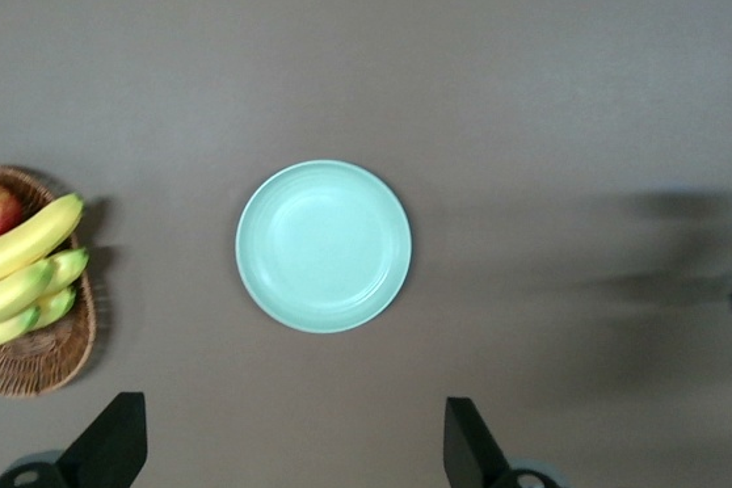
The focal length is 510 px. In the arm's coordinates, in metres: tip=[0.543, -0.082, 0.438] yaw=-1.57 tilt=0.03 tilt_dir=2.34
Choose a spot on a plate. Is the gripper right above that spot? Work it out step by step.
Plate: at (322, 231)
Going straight down, the gripper lands at: (327, 246)
Error right in the image ≈ -0.006 m
Error up in the image ≈ 0.018 m
Image right, in the arm's axes = (cos(yaw), sin(yaw)) = (cos(-1.57), sin(-1.57)) = (0.001, -1.000)
Image up, in the arm's axes = (-sin(yaw), cos(yaw)) = (1.000, 0.001)
Move = error right · image right + error up · image up = -0.006 · (0.001, -1.000) + 0.018 · (1.000, 0.001) = (0.018, 0.006) m
Target = tip + move = (0.543, -0.082) + (0.018, 0.006) = (0.561, -0.076) m
Distance to move = √(0.018² + 0.006²) = 0.019 m
Lined up (within 0.02 m)? 0.019 < 0.02, so yes
